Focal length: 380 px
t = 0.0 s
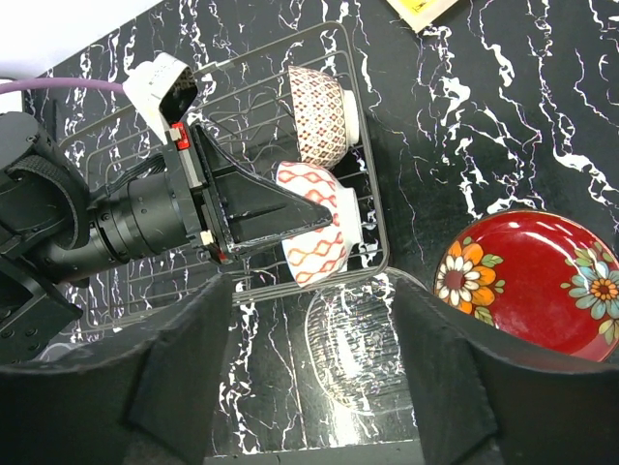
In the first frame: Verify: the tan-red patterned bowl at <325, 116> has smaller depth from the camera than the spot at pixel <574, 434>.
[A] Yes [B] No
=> B
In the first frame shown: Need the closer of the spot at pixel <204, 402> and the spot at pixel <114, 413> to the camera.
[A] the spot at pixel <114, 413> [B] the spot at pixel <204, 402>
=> A
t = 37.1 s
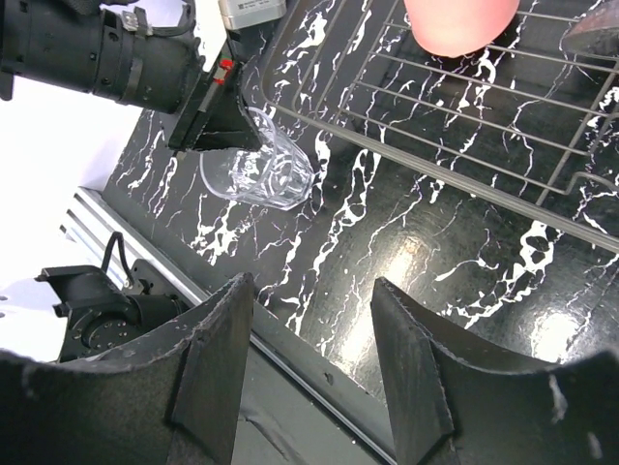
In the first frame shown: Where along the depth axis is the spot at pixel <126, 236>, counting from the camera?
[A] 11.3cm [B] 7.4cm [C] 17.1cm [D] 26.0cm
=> D
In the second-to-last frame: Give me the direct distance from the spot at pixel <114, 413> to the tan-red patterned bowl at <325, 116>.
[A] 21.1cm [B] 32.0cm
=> B
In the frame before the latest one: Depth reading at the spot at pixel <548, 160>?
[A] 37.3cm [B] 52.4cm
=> A
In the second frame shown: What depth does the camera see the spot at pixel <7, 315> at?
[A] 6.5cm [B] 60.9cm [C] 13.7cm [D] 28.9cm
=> D
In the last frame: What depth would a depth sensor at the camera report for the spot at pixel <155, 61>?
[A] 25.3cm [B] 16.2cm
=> A
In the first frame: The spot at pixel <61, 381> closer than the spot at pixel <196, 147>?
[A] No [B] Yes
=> B
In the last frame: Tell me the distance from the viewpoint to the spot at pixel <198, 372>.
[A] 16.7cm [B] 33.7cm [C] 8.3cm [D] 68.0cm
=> C
